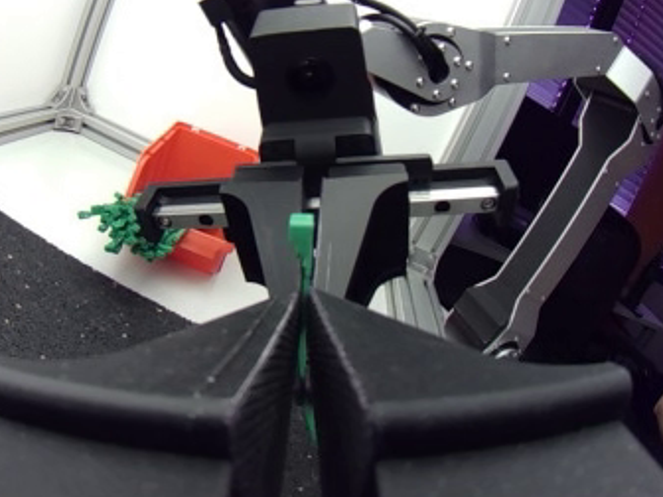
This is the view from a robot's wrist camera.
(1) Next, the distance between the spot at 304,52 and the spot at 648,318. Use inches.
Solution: They're about 78.4in apart.
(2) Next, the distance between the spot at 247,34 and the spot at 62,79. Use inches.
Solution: They're about 28.2in apart.
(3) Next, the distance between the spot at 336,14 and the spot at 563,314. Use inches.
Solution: They're about 55.5in apart.
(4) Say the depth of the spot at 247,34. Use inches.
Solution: 8.1in.
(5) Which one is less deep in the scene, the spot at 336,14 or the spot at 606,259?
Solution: The nearer one is the spot at 336,14.
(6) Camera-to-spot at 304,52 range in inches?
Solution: Approximately 6.1in.
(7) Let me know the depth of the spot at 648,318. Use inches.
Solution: 61.1in.
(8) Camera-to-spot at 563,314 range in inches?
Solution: The depth is 51.4in.
